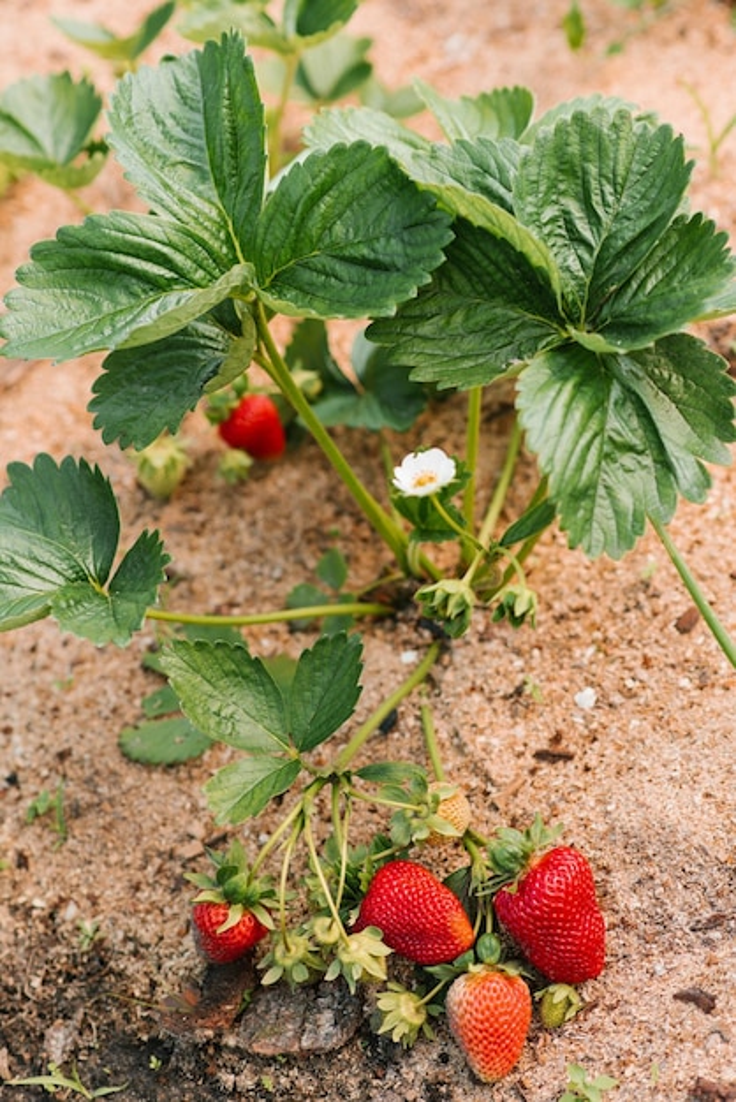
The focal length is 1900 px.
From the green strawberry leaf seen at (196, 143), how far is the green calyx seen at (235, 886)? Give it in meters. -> Approximately 0.194 meters.
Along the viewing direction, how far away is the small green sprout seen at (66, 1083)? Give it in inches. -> The small green sprout seen at (66, 1083) sits about 20.2 inches away.
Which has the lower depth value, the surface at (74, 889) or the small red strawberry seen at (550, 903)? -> Closer: the small red strawberry seen at (550, 903)
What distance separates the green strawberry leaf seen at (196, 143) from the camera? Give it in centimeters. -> 49.6 centimeters, roughly.
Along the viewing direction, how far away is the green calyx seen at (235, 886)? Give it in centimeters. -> The camera is 49.5 centimeters from the green calyx seen at (235, 886).
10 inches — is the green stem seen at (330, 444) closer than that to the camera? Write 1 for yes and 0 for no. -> 0
